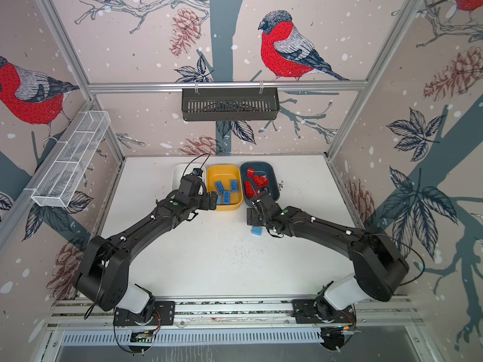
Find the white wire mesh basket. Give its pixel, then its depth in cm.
(55, 189), 70.7 cm
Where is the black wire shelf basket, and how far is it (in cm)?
(213, 104), 108.1 cm
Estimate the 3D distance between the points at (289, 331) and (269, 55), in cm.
100.7
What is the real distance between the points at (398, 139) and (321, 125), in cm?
38.1
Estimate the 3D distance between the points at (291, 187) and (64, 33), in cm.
112.3
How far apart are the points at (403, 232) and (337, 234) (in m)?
0.475
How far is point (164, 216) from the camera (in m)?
0.581
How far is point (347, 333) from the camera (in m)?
0.704
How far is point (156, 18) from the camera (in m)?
0.786
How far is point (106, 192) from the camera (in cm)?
113.9
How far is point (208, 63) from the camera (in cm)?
90.9
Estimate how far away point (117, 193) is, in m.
1.088
